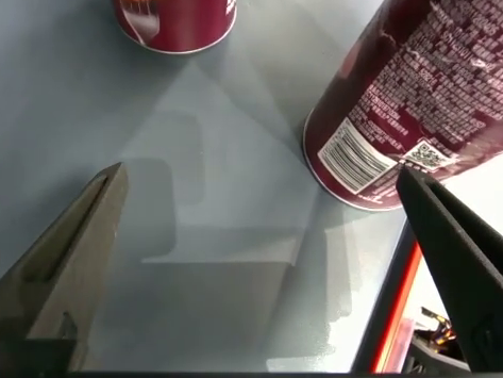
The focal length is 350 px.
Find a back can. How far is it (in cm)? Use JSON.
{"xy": [175, 21], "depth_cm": 15.0}
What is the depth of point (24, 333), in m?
0.064
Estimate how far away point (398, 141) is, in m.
0.116
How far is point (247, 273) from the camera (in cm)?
14.1
